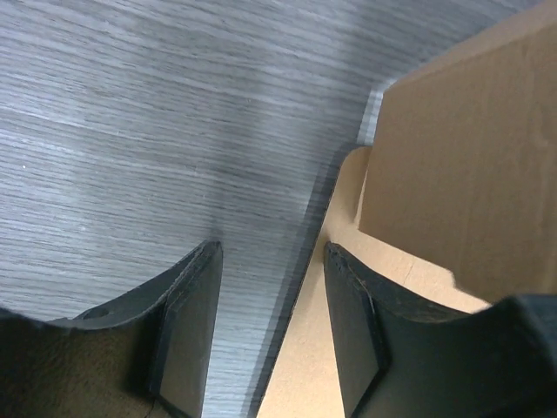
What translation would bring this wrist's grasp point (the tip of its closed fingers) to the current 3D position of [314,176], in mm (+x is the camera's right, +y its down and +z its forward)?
(19, -34, 4)

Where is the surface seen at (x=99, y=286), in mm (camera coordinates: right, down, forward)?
(-77, 33, 146)

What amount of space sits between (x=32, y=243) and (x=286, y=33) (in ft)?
0.437

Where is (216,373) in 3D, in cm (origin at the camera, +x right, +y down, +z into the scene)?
(-3.1, 7.9, 16.6)

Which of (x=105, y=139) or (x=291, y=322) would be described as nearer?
(x=105, y=139)

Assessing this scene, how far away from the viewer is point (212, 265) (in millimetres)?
133

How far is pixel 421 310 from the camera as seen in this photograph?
0.077 metres

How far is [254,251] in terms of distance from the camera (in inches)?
6.12

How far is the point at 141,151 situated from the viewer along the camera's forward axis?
137mm

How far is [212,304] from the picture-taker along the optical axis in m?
0.133

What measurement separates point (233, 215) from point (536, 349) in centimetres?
12.5

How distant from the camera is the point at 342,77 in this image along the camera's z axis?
14.5 centimetres

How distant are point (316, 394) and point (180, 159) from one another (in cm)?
13.7

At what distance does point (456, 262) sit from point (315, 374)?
121mm

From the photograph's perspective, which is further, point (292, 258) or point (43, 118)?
point (292, 258)

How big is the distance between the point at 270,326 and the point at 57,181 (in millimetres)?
112

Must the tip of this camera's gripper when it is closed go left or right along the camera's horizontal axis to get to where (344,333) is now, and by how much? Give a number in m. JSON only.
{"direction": "right", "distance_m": 0.024}

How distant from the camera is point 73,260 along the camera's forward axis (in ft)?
0.464

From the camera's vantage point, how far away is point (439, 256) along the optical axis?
0.088 metres

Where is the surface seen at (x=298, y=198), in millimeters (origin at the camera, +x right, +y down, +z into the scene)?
(8, -5, 154)

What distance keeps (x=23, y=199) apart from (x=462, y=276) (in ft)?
0.505

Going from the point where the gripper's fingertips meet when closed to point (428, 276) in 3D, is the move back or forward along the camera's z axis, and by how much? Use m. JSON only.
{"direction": "forward", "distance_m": 0.024}

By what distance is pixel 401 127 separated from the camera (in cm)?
11.7

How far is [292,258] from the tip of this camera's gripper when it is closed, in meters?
0.015

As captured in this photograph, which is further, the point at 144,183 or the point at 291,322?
the point at 291,322
